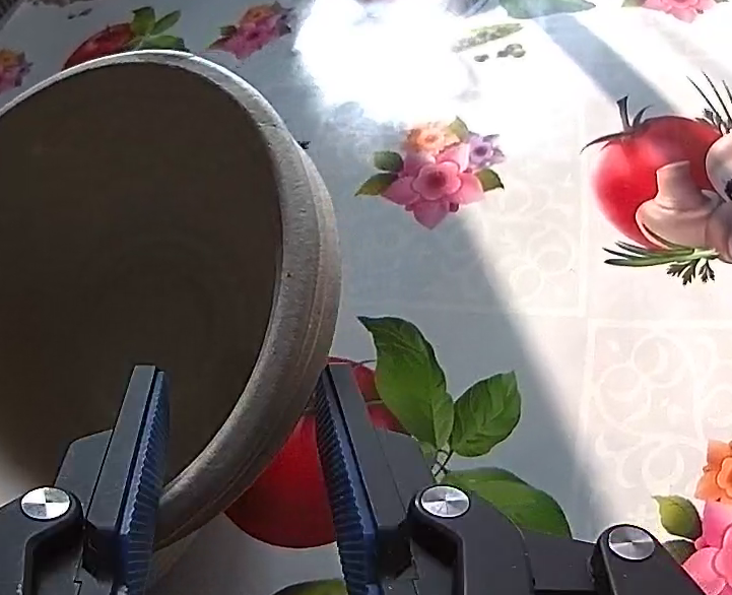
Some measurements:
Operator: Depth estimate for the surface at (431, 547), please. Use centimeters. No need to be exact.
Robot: 8
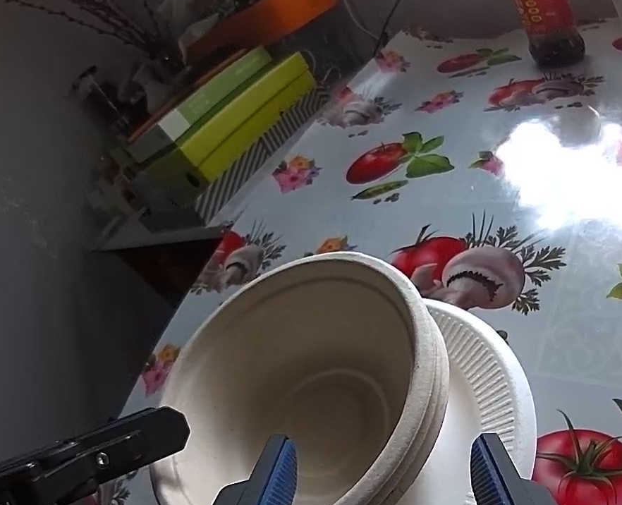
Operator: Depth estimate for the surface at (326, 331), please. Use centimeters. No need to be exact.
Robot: 20
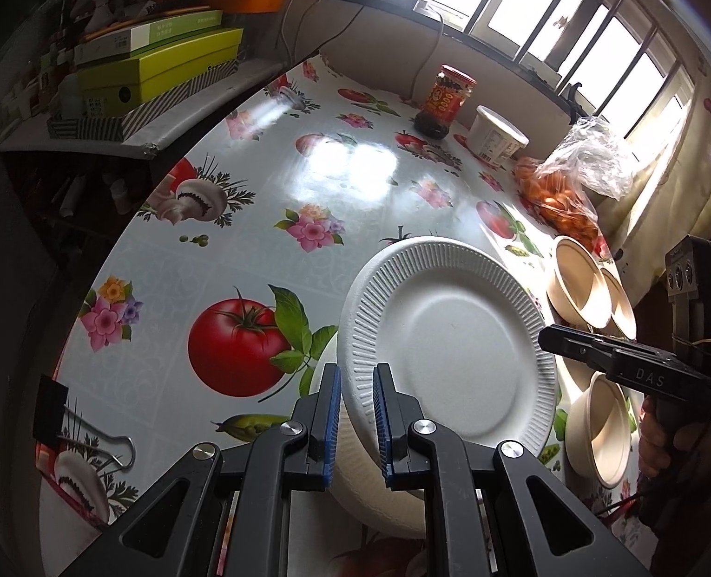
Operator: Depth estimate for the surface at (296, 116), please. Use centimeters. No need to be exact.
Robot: 35
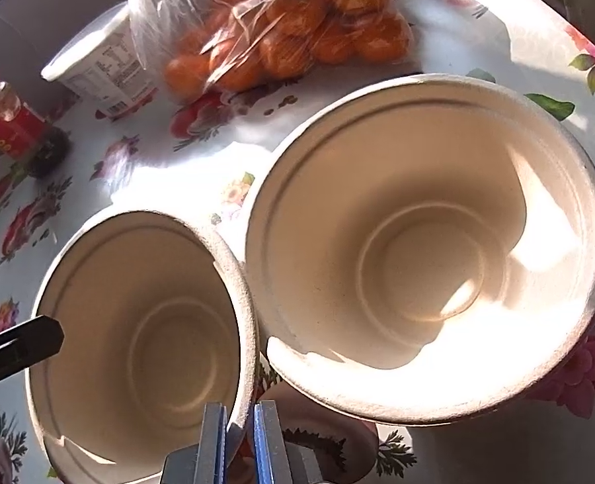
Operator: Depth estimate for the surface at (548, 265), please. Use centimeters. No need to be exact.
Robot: 13
